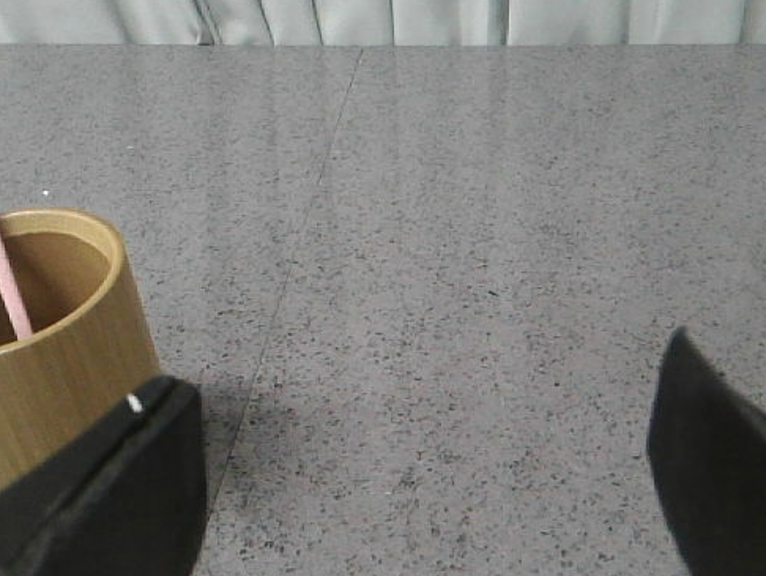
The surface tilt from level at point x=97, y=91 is 0 deg.
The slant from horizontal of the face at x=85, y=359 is 89 deg.
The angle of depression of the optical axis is 40 deg.
